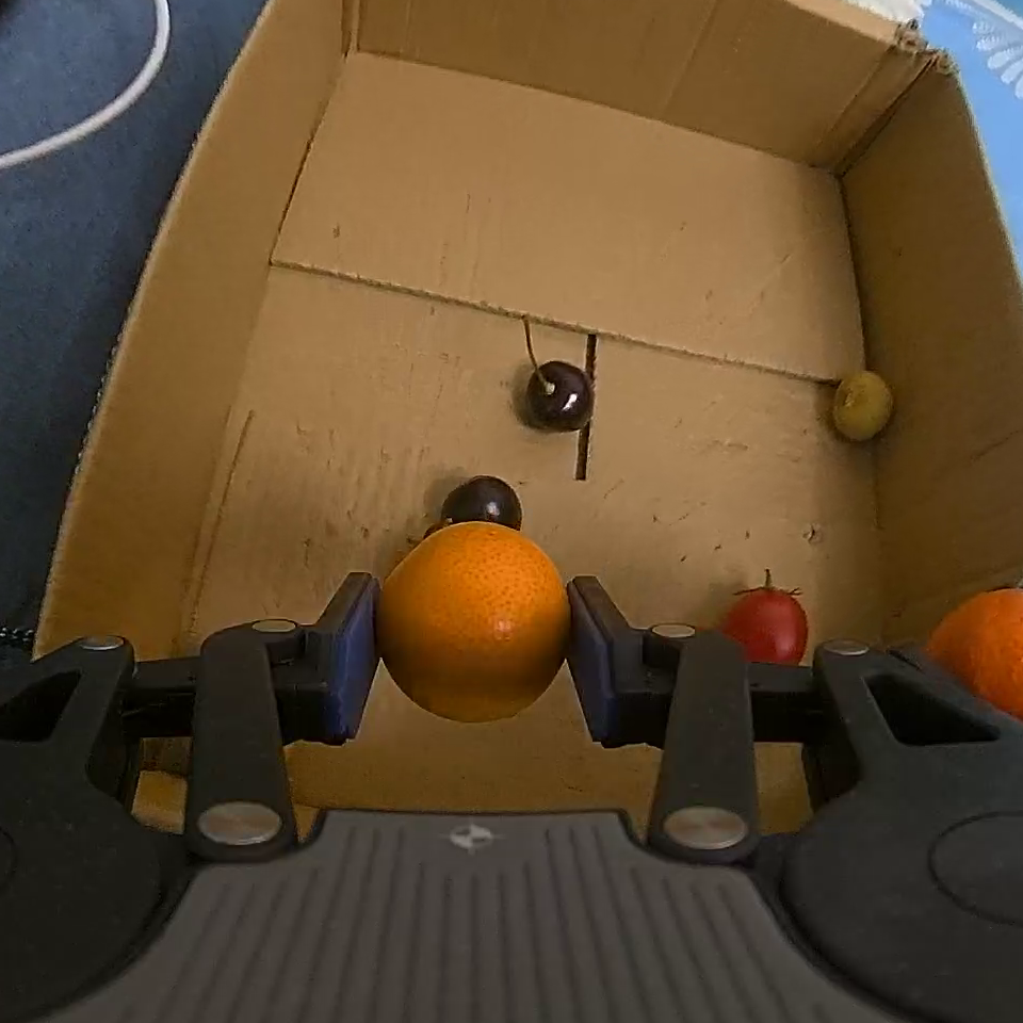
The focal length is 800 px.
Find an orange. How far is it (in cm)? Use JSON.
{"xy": [472, 620], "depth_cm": 12.4}
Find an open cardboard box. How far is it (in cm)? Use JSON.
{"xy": [957, 286], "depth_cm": 27.7}
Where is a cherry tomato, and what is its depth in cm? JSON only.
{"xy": [766, 623], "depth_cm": 25.3}
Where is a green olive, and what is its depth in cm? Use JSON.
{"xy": [864, 404], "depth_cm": 30.2}
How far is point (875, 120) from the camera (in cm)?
33.8
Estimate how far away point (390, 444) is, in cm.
28.9
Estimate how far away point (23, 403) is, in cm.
20.5
